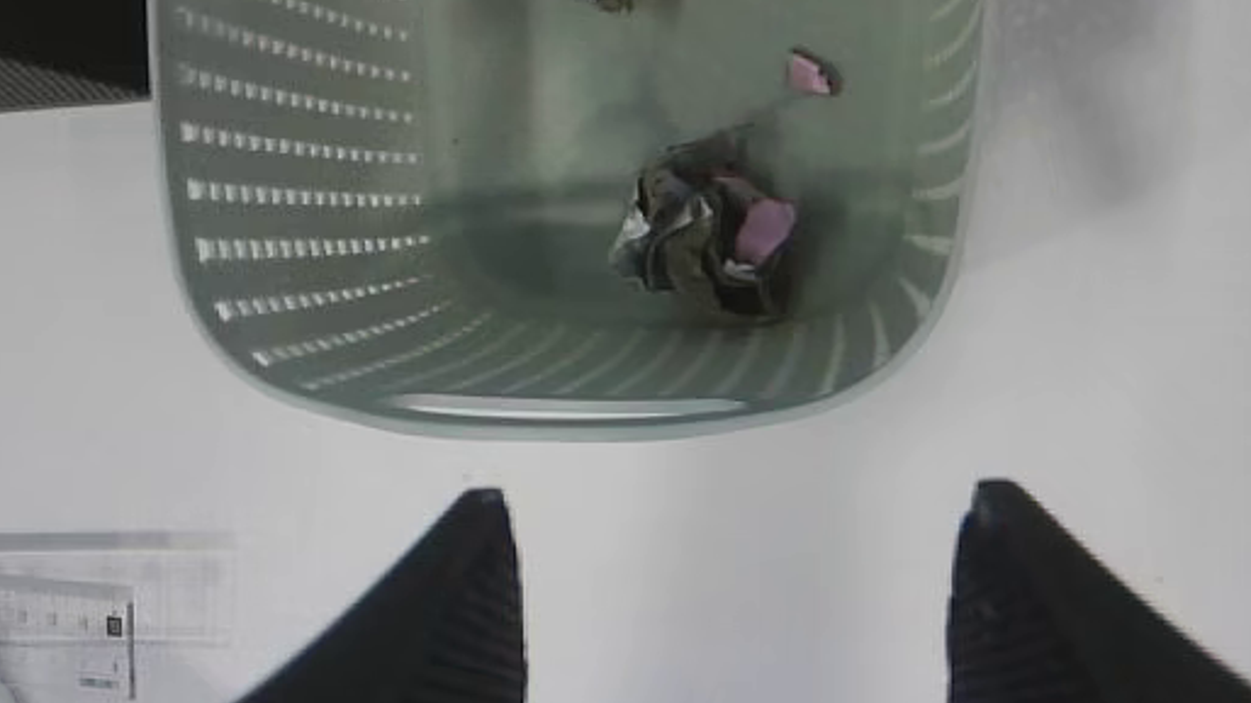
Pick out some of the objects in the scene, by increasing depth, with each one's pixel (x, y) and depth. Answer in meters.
- small pink object: [767, 227]; 0.277 m
- small pink object: [809, 74]; 0.291 m

